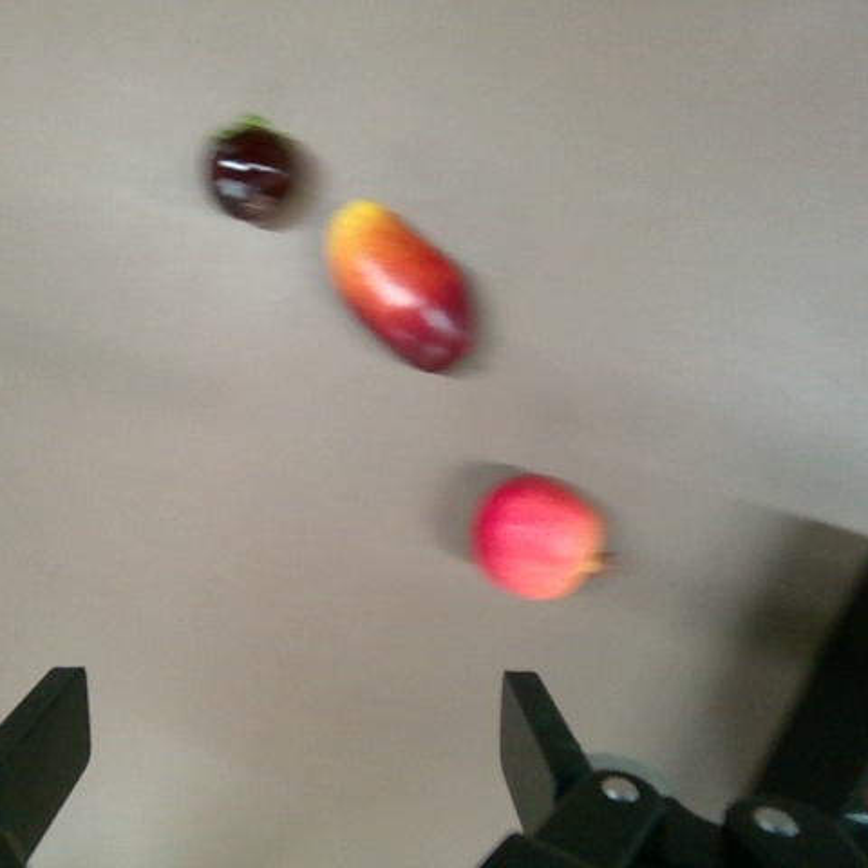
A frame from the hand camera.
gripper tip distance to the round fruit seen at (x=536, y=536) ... 29.1 centimeters
